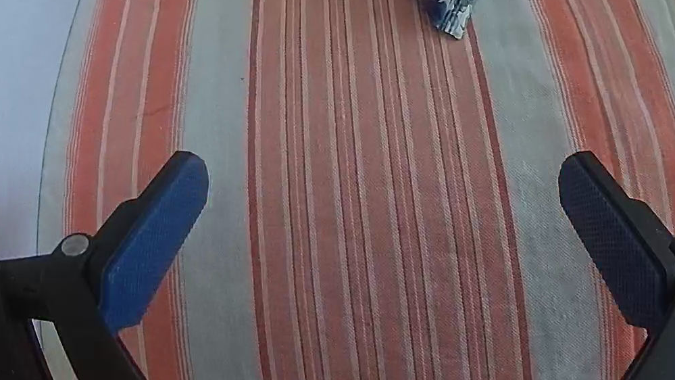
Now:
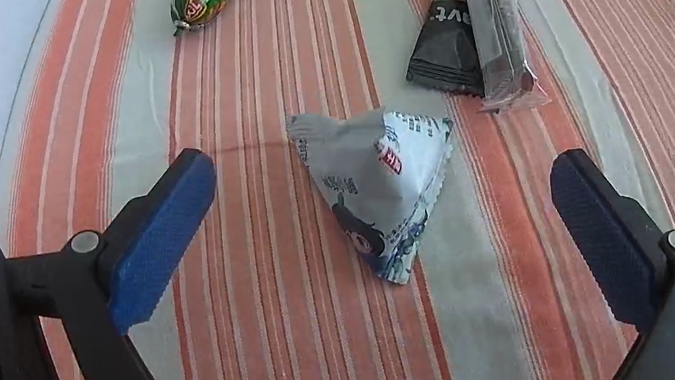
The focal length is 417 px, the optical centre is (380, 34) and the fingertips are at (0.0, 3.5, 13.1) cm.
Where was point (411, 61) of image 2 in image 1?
out of view
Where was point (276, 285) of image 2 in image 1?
[346, 32]
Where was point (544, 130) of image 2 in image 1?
out of view
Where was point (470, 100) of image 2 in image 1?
out of view
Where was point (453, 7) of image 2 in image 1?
out of view
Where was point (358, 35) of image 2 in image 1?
out of view
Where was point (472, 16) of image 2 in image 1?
out of view
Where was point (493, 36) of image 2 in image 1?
out of view
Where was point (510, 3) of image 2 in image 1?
out of view
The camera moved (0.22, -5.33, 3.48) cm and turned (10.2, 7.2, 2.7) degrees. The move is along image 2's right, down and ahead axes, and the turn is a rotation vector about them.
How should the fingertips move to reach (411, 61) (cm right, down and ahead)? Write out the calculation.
In image 1: out of view, so can't triangulate
Estimated depth ~ 16.6 cm
Right of the camera = (x - centre x) * depth / focal length = (411 - 380) * 16.6 / 417 = 1.2 cm
Down from the camera = (y - centre y) * depth / focal length = (61 - 34) * 16.6 / 417 = 1.1 cm
From the fingertips = (right, down, depth) - fingertips = (1.2, 1.1, 16.6) - (0.0, 3.5, 13.1) = (1.2, -2.4, 3.5) cm
Would closing now pinch that exact spot? no
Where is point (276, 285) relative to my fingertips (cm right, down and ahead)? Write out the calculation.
In image 1: (346, 32)
Lens distortion: too large to triangulate
Estimated depth ~ 11.3 cm
Right of the camera ~ -3.3 cm
Down from the camera ~ 8.0 cm
From the fingertips = (right, down, depth) - fingertips = (-3.3, 8.0, 11.3) - (0.0, 3.5, 13.1) = (-3.3, 4.5, -1.8) cm
Would closing now pinch that exact spot? no
